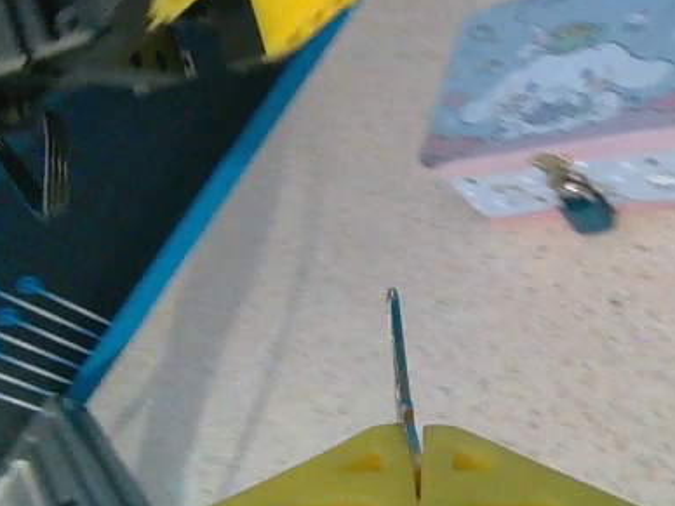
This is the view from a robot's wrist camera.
[request] What's the straight distance from the spot at <58, 192> over to the pastel blue-and-pink cartoon tin near <590, 91>?
[reply] Straight-line distance, the spot at <58, 192> to the pastel blue-and-pink cartoon tin near <590, 91>: 261 millimeters.
[request] Need depth of the spot at <11, 308> from the camera.
[reply] In camera coordinates, the spot at <11, 308> has a depth of 724 millimeters.
[request] From where this photo was taken, how far away is the pastel blue-and-pink cartoon tin near <590, 91>?
[reply] The camera is separated from the pastel blue-and-pink cartoon tin near <590, 91> by 347 millimeters.
